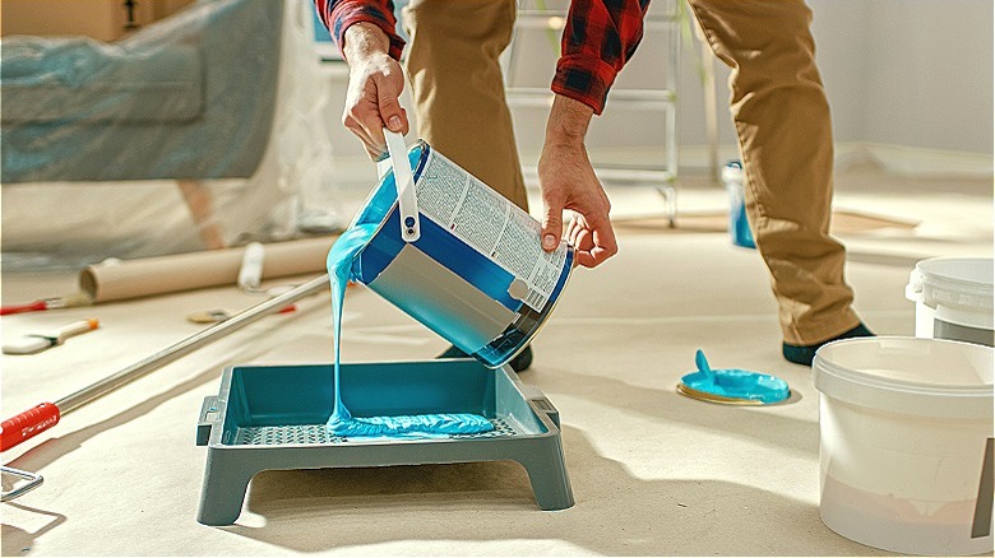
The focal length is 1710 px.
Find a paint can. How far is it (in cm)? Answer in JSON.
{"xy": [459, 257], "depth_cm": 153.4}
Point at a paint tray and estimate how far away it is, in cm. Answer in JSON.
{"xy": [370, 390], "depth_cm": 177.3}
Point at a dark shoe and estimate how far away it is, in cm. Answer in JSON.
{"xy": [514, 362], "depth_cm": 202.9}
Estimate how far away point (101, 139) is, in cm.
286.4
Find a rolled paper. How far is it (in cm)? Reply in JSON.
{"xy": [197, 269], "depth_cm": 259.6}
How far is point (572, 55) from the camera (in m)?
1.685
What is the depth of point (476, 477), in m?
1.634
